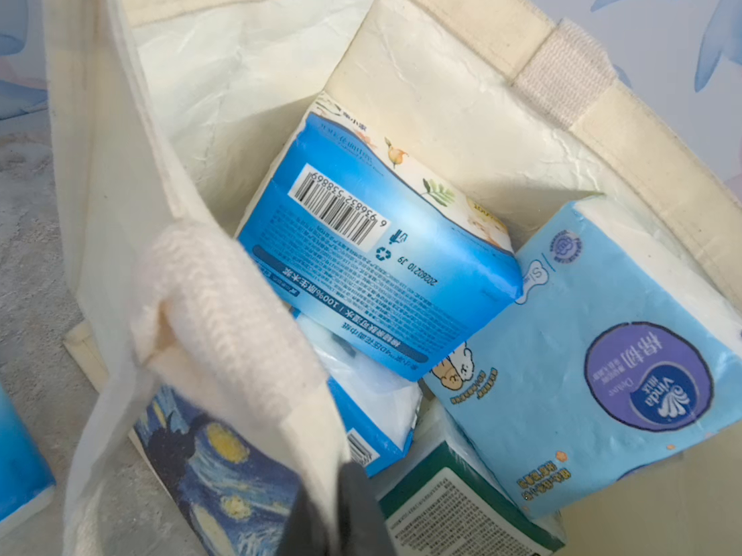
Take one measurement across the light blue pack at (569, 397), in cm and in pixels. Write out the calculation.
Real size: about 14.0 cm
Endpoints: (492, 472), (698, 274)
Size in pixels = sqrt((698 - 492)^2 + (472 - 274)^2) = 286 px
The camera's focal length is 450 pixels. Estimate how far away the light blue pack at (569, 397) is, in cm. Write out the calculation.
Distance = focal length * real size / size in pixels = 450 * 14.0 / 286 = 22.0 cm
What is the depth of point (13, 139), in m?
0.366
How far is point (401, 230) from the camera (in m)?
0.218
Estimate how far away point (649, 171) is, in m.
0.223
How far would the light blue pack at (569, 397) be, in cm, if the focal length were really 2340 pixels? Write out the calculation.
Distance = focal length * real size / size in pixels = 2340 * 14.0 / 286 = 114.5 cm
